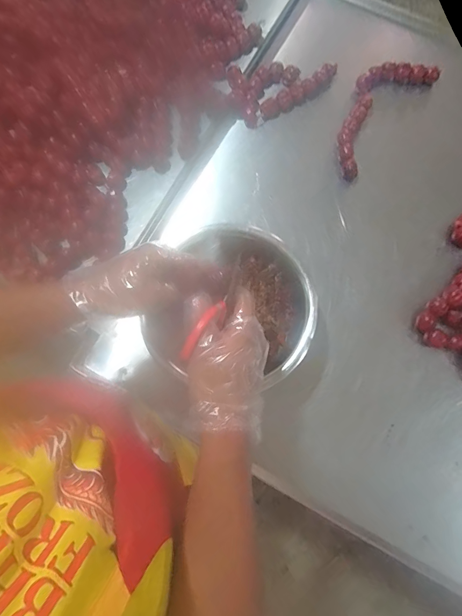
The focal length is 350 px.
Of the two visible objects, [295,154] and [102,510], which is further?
[295,154]

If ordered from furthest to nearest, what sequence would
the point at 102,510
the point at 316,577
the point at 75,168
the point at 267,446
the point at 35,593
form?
the point at 316,577
the point at 75,168
the point at 267,446
the point at 102,510
the point at 35,593

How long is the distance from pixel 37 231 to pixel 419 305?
0.767 m

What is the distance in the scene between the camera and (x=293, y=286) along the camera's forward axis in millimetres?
652

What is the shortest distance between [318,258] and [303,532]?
1117 millimetres

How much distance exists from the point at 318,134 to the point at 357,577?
1541 millimetres

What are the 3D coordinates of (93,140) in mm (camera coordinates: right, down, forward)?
(-279, -341, 707)

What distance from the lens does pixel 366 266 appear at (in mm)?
727

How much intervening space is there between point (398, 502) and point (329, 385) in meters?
0.234

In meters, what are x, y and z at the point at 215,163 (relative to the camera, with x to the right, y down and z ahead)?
(-0.033, -0.307, 0.742)

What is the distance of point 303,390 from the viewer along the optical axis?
64.5 cm

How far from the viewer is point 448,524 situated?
0.617 metres

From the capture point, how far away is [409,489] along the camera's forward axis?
623mm

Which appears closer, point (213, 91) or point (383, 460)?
point (383, 460)

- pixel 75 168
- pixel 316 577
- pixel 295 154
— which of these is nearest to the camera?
pixel 75 168

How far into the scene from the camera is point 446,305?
0.649m

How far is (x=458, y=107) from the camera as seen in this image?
0.793 meters

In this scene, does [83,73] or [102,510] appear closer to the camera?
[102,510]

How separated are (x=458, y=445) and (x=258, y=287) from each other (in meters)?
0.461

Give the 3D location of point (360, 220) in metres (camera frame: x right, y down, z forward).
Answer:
(0.276, -0.187, 0.745)

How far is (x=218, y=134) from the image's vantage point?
0.749 m

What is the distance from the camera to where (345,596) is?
134.0cm

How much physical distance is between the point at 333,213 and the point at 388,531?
61.1cm
